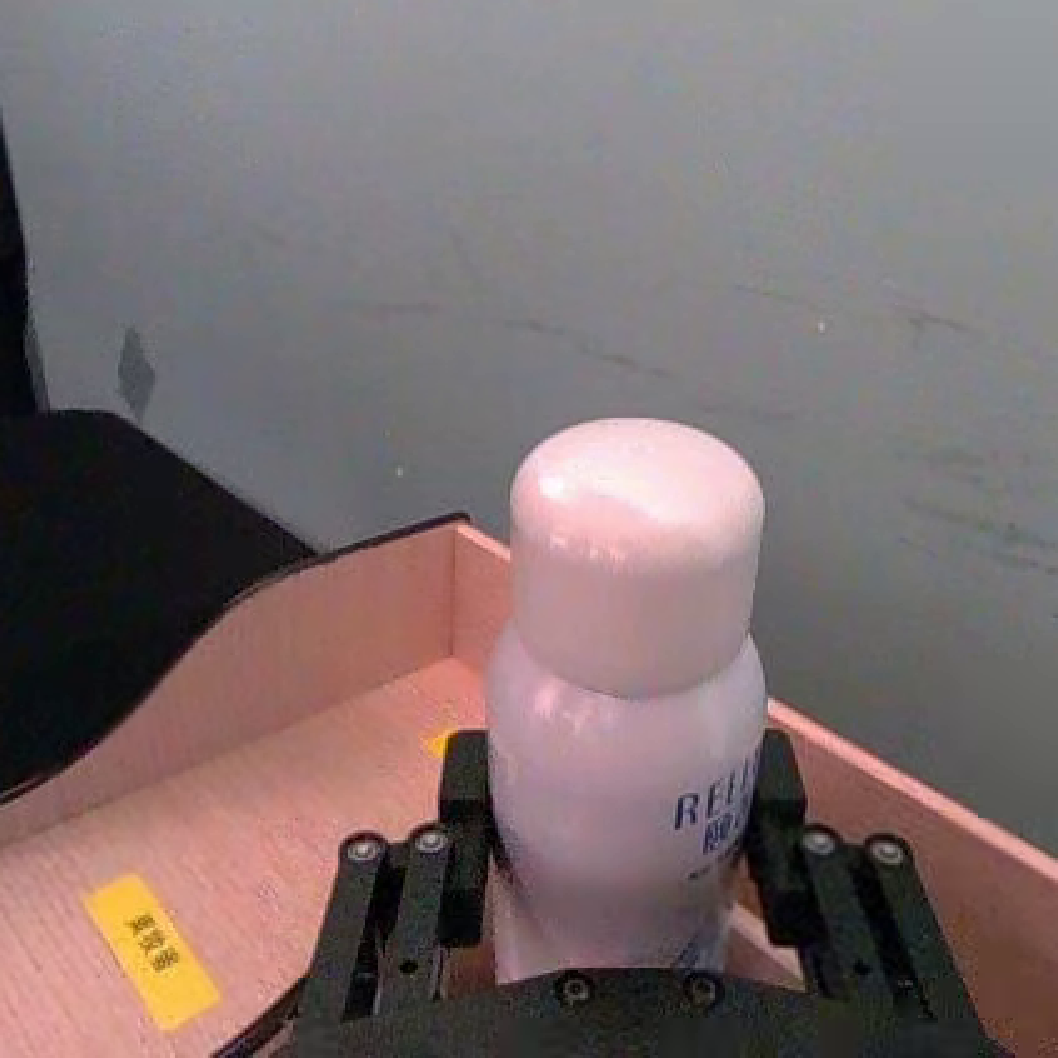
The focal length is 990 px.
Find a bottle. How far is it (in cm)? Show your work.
Position in the image: (624, 689)
Endpoints: (488, 701), (764, 701)
Apparent size = 764 - 488 = 276 px
Physical size ~ 3.8 cm
Depth = focal length * physical size / apparent size = 990 * 3.8 / 276 = 13.6 cm
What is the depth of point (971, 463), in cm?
30.4
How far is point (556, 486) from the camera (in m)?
0.12
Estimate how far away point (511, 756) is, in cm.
13.5
